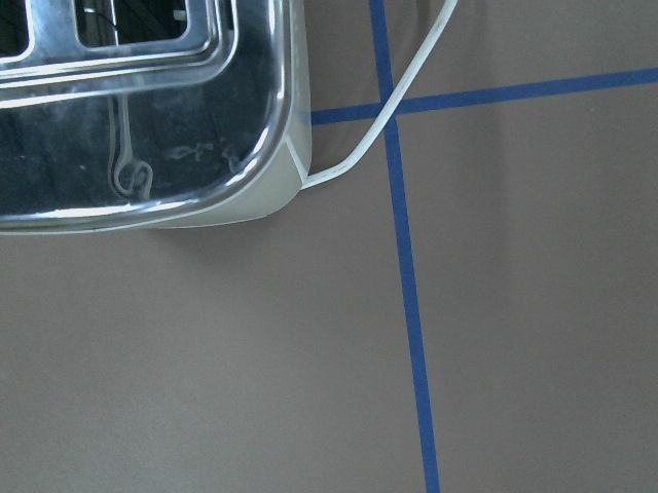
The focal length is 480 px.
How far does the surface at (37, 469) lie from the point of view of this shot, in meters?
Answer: 0.36 meters.
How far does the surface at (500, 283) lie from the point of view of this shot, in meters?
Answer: 0.34 meters.
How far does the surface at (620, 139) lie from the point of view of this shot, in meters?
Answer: 0.34 meters.
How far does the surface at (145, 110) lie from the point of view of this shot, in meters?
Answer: 0.16 meters.
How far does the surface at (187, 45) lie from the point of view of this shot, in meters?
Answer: 0.16 meters.
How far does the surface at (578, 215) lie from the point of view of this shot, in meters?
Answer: 0.34 meters.
